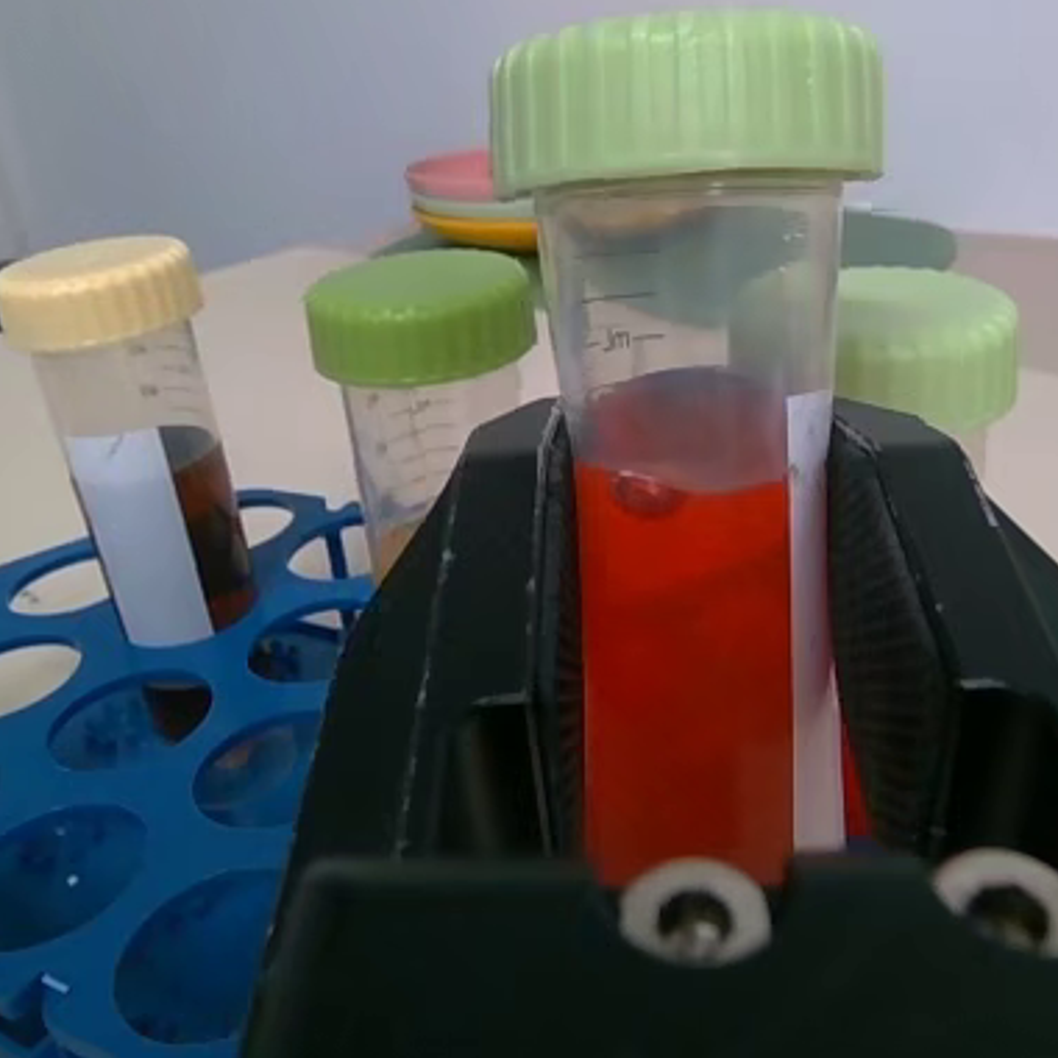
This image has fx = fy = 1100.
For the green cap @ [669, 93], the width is 11 millimeters.
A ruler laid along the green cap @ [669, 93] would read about 29 millimeters.
